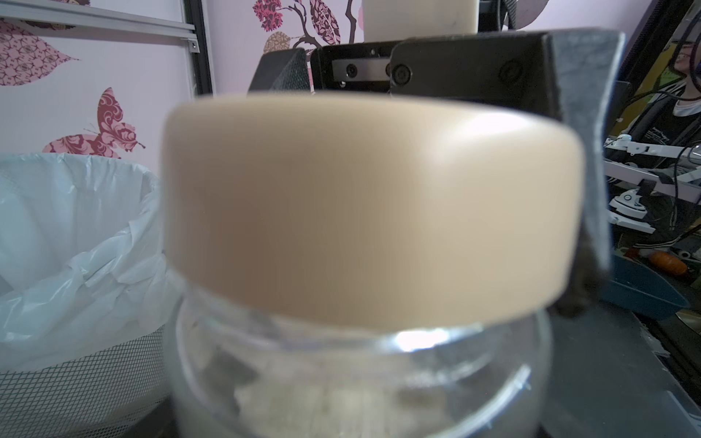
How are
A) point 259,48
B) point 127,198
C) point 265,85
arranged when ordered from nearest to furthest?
point 265,85
point 127,198
point 259,48

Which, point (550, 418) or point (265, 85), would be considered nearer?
point (550, 418)

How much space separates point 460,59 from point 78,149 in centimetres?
75.9

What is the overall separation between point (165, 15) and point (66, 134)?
357 mm

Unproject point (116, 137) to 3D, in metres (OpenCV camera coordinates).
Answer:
(-0.565, -0.163, 0.579)

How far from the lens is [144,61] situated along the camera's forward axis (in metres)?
0.597

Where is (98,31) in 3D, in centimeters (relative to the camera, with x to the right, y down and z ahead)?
(-52.6, -34.5, 50.0)

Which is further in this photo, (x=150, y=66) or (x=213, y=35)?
(x=213, y=35)

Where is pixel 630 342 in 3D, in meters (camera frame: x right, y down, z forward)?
(0.641, 0.286, 0.560)

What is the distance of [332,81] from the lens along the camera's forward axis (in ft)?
0.398

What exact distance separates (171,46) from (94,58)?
19.0 cm

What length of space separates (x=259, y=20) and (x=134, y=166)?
1.818 feet

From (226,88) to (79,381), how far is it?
0.750m

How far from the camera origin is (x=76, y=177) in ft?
0.963

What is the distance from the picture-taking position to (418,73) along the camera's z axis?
0.093 meters

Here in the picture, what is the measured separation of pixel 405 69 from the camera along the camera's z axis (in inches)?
3.72

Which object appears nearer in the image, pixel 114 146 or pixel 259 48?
pixel 114 146

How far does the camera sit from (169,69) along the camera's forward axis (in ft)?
2.163

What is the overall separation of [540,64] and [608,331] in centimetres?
80.5

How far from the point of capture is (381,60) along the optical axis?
0.107 meters

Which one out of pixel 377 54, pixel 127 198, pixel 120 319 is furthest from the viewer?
pixel 127 198

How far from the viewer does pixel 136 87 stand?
594 mm

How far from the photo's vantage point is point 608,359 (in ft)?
1.674
